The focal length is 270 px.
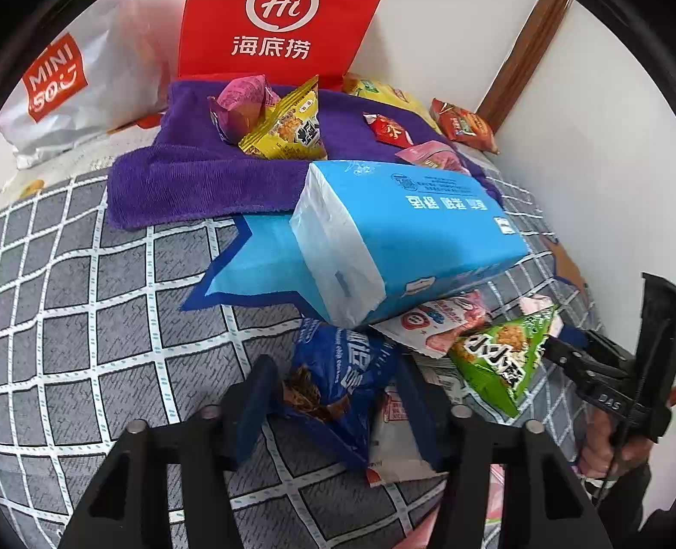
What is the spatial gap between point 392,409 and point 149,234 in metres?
0.172

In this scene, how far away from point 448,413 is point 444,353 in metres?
0.040

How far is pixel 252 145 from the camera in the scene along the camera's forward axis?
5.48 inches

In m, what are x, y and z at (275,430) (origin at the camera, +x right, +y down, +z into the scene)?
(-0.028, 0.069, 0.101)

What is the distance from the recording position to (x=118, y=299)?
0.109m

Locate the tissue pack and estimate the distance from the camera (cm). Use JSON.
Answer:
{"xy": [404, 239], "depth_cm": 11.6}

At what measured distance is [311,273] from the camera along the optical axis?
158mm

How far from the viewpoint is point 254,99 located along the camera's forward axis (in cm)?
17.1

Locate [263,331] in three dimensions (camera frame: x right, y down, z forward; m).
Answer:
(-0.038, 0.029, 0.128)

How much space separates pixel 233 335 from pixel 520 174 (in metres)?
0.720

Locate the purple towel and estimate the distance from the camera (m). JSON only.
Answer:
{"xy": [189, 179], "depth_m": 0.132}

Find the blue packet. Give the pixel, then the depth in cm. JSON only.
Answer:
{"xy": [339, 373], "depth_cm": 10.4}

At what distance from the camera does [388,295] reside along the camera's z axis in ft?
0.337

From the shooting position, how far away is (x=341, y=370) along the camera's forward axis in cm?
10.5

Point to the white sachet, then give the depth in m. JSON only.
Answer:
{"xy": [395, 450], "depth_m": 0.099}

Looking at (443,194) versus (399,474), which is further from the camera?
(443,194)

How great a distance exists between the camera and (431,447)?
6.3 cm

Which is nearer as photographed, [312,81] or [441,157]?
[312,81]

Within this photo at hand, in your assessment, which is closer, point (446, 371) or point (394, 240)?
point (394, 240)

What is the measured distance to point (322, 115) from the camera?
29.6cm

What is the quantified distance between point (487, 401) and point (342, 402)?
105 mm
